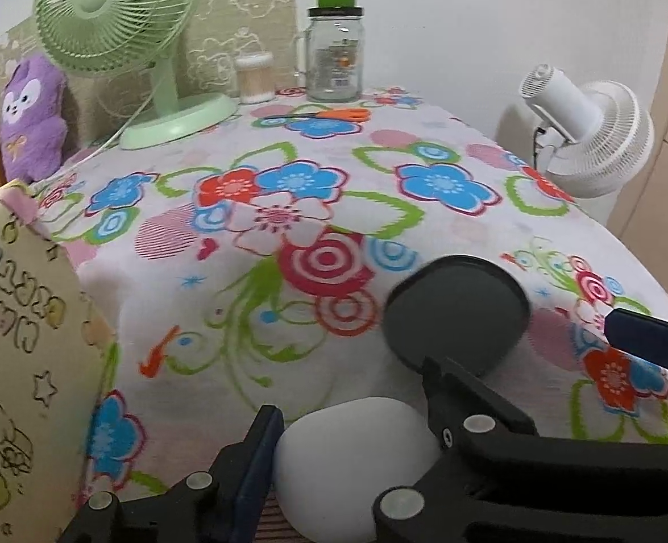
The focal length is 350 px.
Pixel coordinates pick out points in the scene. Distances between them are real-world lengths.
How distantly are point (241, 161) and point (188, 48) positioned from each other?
33.7 cm

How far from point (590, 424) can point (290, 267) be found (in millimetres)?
166

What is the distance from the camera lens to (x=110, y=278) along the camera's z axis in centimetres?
18.7

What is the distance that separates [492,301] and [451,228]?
7.9 cm

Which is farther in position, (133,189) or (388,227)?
(133,189)

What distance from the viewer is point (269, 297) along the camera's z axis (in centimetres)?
16.9

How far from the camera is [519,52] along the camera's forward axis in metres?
0.557

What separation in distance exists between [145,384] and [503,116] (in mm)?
813

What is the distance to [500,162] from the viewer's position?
297 mm

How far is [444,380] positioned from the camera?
0.305 feet

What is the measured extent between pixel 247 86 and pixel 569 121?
0.558 m

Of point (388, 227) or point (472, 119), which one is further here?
point (472, 119)

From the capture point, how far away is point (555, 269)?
0.183 m

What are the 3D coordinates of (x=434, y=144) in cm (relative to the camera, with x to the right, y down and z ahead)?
(9.5, -12.7, 31.9)

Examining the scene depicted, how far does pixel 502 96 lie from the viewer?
633mm

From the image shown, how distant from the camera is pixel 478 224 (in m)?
0.215

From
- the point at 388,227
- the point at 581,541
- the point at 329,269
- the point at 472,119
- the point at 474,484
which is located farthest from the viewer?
the point at 472,119

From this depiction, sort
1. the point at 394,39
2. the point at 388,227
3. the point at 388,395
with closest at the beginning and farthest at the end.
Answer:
the point at 388,395
the point at 388,227
the point at 394,39

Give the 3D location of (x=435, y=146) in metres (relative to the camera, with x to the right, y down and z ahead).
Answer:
(0.096, -0.124, 0.317)

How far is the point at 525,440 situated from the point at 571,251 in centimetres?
19.3

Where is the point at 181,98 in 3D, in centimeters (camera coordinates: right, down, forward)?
(-24.8, -28.9, 48.3)

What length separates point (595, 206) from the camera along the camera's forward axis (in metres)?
0.927

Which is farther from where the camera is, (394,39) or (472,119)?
(472,119)
